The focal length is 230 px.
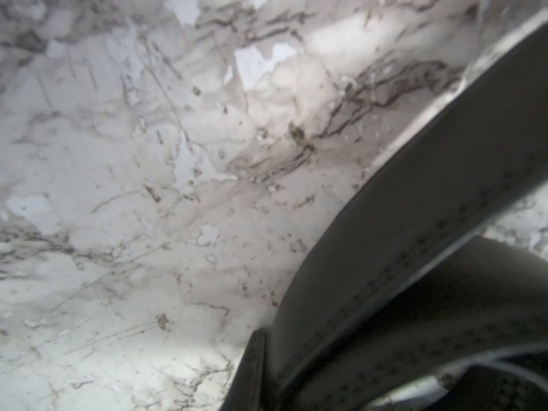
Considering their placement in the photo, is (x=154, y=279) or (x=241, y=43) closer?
(x=241, y=43)

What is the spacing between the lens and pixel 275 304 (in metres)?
0.090

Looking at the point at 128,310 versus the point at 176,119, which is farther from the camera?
the point at 128,310

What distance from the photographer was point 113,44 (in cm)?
6.5

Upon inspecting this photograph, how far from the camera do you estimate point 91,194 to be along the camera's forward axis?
7.8 centimetres

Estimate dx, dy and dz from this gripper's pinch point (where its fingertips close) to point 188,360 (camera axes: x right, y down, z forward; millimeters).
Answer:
(-39, 12, 6)

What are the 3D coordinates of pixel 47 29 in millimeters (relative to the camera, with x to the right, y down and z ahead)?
(-61, -45, 64)

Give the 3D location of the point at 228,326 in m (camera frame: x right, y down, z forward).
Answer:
(-0.019, 0.047, 0.094)

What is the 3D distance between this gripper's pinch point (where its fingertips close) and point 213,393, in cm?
4.4

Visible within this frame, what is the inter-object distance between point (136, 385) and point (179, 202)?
8.9 cm

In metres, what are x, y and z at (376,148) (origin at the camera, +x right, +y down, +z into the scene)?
(0.032, -0.016, 0.071)

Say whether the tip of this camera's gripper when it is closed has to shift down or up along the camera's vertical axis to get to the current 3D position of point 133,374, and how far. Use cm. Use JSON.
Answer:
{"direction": "down", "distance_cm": 2.0}

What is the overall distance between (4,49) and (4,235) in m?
0.058

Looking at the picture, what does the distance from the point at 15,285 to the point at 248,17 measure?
0.124m

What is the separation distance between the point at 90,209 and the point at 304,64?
83 mm

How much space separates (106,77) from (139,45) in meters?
0.013

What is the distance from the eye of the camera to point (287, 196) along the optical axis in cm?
7.7

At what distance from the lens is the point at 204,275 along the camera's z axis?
0.286 ft

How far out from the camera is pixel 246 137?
72 millimetres

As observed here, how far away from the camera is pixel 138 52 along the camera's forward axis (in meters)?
0.065

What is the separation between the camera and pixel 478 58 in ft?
0.208

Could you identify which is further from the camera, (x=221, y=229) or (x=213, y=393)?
(x=213, y=393)

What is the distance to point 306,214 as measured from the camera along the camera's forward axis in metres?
0.078

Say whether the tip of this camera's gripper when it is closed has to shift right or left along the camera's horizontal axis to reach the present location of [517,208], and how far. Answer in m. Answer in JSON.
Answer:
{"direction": "right", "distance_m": 0.081}

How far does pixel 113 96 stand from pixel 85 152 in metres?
0.020
